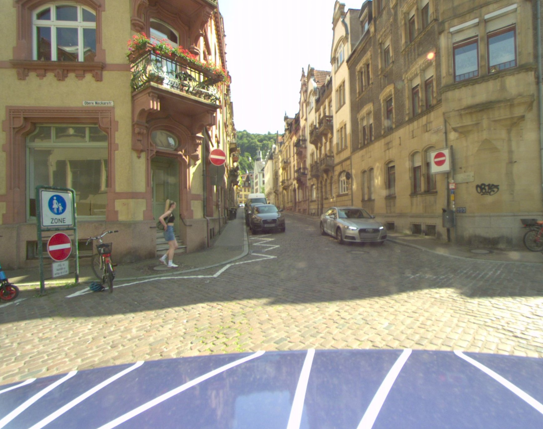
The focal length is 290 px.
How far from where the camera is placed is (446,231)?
925cm

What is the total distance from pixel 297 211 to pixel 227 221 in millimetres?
19550

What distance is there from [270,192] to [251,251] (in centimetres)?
6884

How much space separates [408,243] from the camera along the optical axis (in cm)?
1096

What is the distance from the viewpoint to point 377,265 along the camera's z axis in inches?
297

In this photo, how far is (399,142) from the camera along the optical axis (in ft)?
43.2

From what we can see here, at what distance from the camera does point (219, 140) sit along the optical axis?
18517 millimetres

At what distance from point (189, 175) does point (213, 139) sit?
5.80 metres

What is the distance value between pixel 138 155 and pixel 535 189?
1223cm

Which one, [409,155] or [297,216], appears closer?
[409,155]

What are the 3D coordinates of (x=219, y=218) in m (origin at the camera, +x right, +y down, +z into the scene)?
(-2.82, 0.25, 17.05)

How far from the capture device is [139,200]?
8920 millimetres

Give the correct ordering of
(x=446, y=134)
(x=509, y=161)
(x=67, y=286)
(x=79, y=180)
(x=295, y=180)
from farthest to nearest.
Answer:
(x=295, y=180) > (x=79, y=180) > (x=446, y=134) > (x=509, y=161) > (x=67, y=286)

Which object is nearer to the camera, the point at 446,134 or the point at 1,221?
the point at 1,221

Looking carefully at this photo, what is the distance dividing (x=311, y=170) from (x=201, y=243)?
20.7 m

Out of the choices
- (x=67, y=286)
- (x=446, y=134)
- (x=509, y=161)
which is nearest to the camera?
(x=67, y=286)

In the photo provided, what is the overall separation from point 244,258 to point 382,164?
9.72 m

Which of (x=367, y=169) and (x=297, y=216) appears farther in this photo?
(x=297, y=216)

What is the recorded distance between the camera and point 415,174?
12.3 meters

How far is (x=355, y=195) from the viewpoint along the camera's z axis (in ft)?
62.6

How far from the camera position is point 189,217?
32.8 ft

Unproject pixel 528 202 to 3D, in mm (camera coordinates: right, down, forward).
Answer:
(8163, -351, 7947)

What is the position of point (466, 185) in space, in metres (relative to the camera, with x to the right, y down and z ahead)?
(6.75, -0.98, 8.91)
